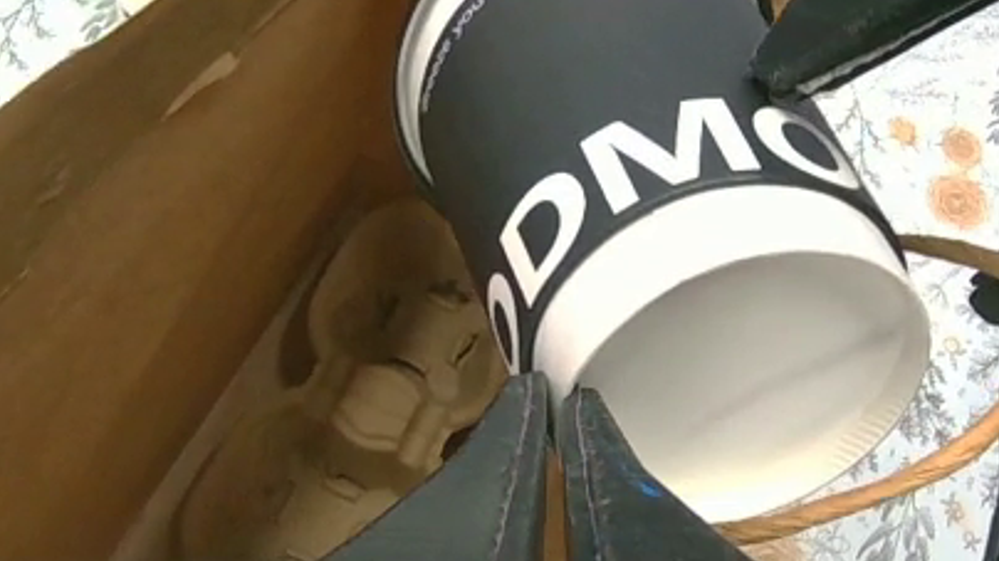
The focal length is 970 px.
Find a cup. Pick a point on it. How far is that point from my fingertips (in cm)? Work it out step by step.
Where the fingertips would meet: at (555, 405), depth ≈ 14.9 cm
Cup: at (678, 248), depth ≈ 13.3 cm
Ahead = object depth - fingertip depth = 13.3 - 14.9 = -1.6 cm
Right of the fingertips ≈ 1.7 cm
Down from the fingertips ≈ -2.3 cm
Distance = √(ahead² + right² + down²) = √((-1.6)² + 1.7² + (-2.3)²) = 3.3 cm
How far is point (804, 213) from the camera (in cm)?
13.7
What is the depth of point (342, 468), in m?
0.460
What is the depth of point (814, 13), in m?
0.146
